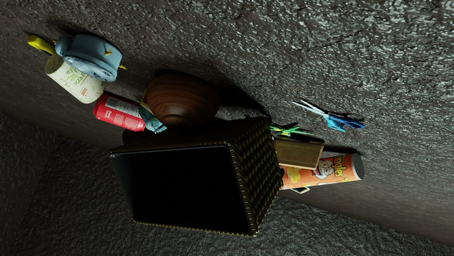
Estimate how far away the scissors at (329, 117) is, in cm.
55.4
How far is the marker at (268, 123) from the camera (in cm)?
77.5
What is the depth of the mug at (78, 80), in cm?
65.9
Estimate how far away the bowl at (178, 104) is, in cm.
63.2
